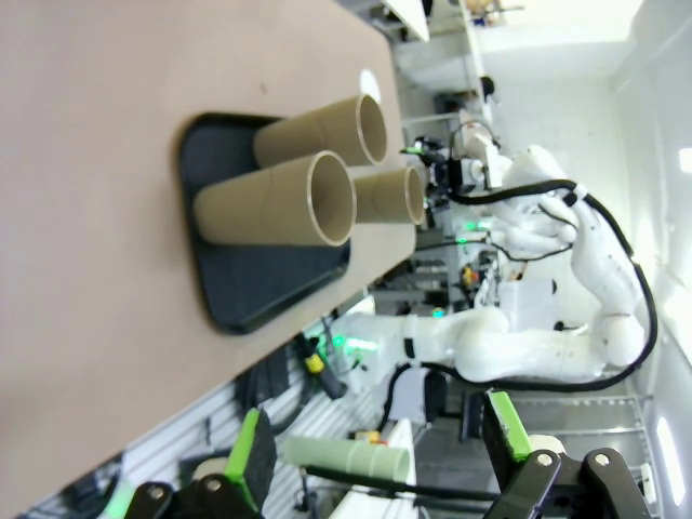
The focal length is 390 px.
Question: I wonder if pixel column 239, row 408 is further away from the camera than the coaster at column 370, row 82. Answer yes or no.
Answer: No.

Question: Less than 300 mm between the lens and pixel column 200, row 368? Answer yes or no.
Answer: No.

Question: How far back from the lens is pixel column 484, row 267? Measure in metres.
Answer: 2.650 m.

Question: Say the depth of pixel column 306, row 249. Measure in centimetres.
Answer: 59.8 cm.

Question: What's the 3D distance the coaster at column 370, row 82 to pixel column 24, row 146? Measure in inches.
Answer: 29.6 in.

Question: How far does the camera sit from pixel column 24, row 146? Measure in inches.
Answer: 9.1 in.

